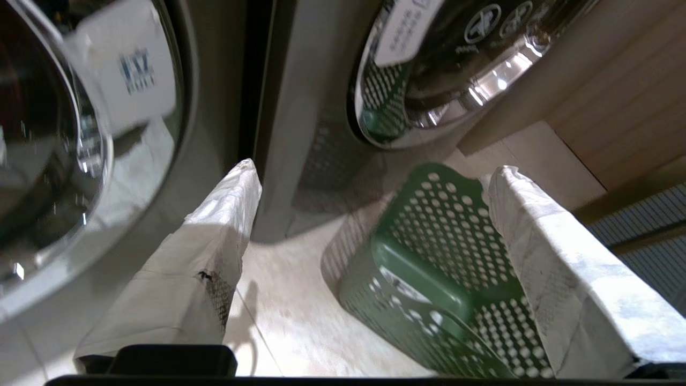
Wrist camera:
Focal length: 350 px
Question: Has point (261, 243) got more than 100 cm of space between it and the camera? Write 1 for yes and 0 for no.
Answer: 0

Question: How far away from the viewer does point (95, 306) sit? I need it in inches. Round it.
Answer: Looks like 20 in.

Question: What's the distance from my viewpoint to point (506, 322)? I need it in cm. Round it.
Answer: Estimated at 69 cm.

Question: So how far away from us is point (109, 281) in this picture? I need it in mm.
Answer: 480 mm.

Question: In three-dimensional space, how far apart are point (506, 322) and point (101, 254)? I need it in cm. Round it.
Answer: approx 69 cm

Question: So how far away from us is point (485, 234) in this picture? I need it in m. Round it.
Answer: Maybe 0.70 m.

